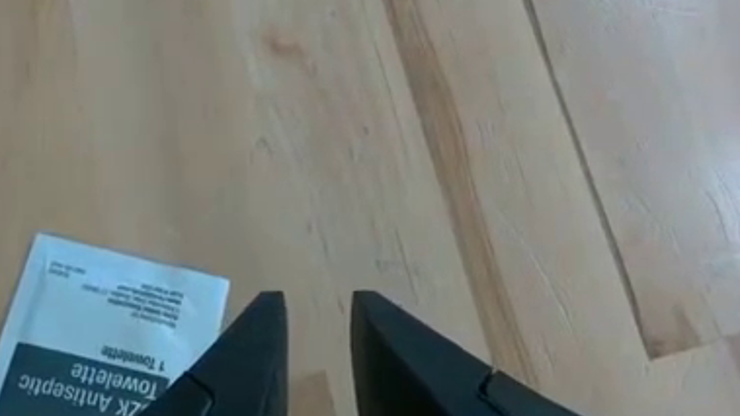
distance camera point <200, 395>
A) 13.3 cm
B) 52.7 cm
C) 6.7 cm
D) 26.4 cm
C
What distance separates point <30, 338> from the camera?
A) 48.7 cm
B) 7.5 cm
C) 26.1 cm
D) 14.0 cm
D
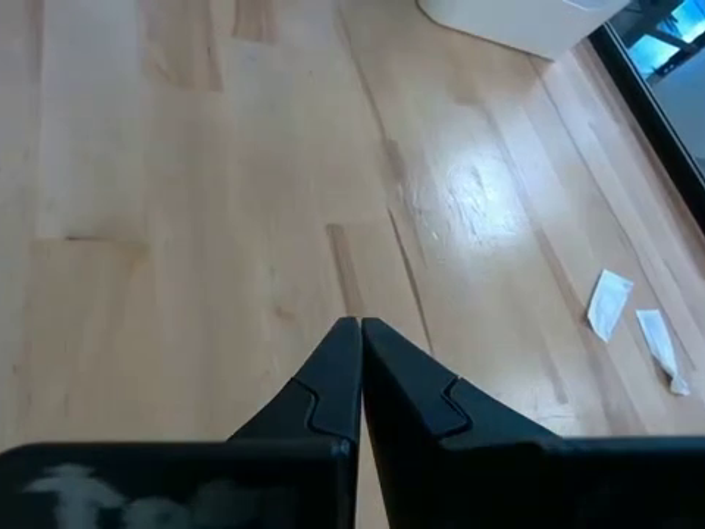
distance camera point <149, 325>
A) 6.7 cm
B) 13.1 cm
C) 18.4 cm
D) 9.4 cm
C
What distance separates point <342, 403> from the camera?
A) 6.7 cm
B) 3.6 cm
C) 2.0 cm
A
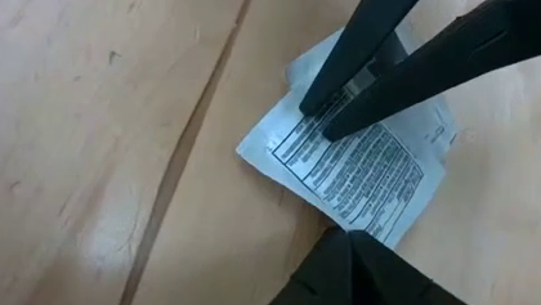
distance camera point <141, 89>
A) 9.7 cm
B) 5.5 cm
A
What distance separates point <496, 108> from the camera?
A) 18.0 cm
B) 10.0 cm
A
